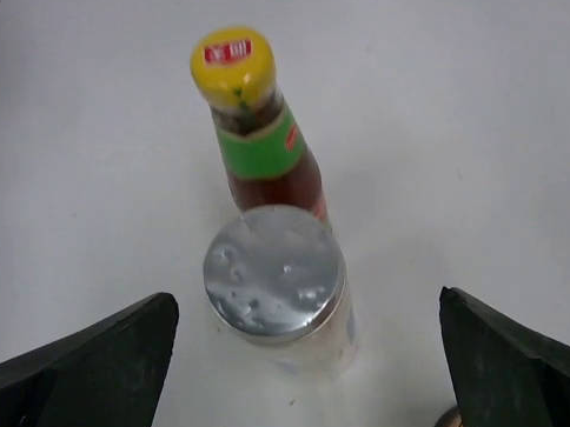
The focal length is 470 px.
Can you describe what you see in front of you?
A bottle with a yellow cap and a green label stands on a pale surface, with a silver-lidded container in front of it. Two dark gripper fingers reach in from the lower left and right. Part of another dark object shows at the bottom edge on the right.
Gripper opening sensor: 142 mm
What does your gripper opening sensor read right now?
My gripper opening sensor reads 142 mm.
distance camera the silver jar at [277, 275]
I'd say 7 inches.
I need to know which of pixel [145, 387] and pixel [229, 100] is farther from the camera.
It would be pixel [229, 100].
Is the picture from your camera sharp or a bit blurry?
A bit blurry
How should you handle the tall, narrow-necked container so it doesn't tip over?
Grip its body gently, keep it upright
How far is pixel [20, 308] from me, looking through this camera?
Around 14 inches.
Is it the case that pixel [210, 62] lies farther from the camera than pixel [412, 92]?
no
